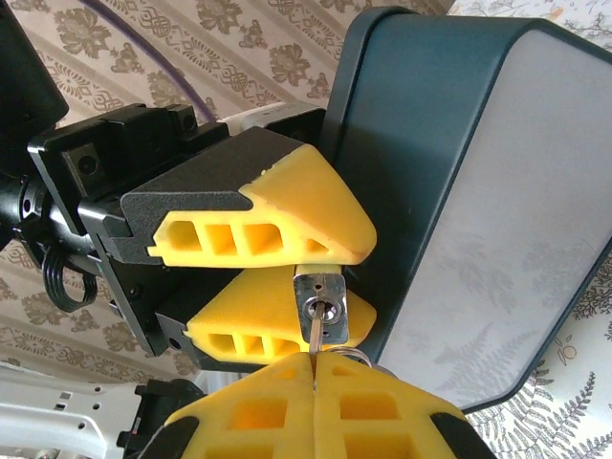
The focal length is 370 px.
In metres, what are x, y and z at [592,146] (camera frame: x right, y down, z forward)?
(0.092, -0.027, 0.119)

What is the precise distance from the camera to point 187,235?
0.112 meters

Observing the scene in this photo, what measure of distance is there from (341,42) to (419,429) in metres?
0.673

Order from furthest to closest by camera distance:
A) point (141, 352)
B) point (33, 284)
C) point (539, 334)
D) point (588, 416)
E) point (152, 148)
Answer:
point (141, 352) > point (33, 284) > point (588, 416) > point (539, 334) > point (152, 148)

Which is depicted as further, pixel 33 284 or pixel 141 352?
pixel 141 352

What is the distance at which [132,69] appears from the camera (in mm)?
561

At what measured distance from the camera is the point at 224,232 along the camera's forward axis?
10.8 cm

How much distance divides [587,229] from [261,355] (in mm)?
129

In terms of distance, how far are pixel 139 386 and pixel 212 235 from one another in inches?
13.51

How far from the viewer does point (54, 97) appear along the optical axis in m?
0.163

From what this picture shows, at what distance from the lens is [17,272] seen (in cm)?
59.8

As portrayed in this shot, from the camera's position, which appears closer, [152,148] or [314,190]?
[314,190]

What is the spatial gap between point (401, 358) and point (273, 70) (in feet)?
1.899

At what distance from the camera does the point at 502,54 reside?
3.68 inches

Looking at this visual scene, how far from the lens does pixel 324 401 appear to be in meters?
0.068

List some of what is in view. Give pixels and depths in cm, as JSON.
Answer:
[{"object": "key", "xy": [315, 337], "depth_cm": 10.5}, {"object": "padlock", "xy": [321, 304], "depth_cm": 10.9}]

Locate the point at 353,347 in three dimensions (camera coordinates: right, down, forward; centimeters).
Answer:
(1.4, 3.7, 11.7)

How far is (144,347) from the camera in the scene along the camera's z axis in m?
0.147
